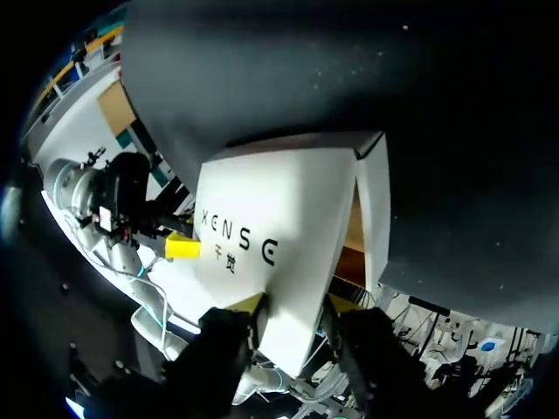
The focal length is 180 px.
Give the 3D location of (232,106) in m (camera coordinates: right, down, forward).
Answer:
(-0.059, -0.117, 0.148)

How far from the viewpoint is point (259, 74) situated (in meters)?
0.103

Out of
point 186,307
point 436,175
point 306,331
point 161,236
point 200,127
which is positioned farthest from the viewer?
point 186,307

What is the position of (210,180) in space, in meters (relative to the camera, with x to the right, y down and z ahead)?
(-0.084, -0.045, 0.171)

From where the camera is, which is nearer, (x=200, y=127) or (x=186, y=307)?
(x=200, y=127)

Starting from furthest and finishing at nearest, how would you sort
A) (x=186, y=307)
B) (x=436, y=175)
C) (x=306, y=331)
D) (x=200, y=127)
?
(x=186, y=307) → (x=200, y=127) → (x=306, y=331) → (x=436, y=175)

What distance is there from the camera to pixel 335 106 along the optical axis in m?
0.095

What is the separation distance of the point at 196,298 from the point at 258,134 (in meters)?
3.339

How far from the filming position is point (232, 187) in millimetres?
140

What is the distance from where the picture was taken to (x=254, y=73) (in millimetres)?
104

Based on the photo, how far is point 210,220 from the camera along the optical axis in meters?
0.171

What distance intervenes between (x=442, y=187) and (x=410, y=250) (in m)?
0.078

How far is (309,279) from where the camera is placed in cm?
9.7

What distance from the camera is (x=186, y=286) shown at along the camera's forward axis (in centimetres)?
261.7

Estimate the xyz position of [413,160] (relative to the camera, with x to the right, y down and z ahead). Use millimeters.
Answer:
(73, -38, 88)

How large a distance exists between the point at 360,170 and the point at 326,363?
1.148 m

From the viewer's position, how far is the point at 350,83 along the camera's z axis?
0.077 metres

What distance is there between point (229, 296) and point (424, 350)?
4.969ft

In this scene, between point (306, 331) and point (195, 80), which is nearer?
point (306, 331)

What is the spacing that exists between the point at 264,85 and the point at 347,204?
4.40 inches

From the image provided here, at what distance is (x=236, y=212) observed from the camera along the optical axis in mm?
138

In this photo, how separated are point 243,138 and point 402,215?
0.569 feet

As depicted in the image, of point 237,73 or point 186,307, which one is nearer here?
point 237,73
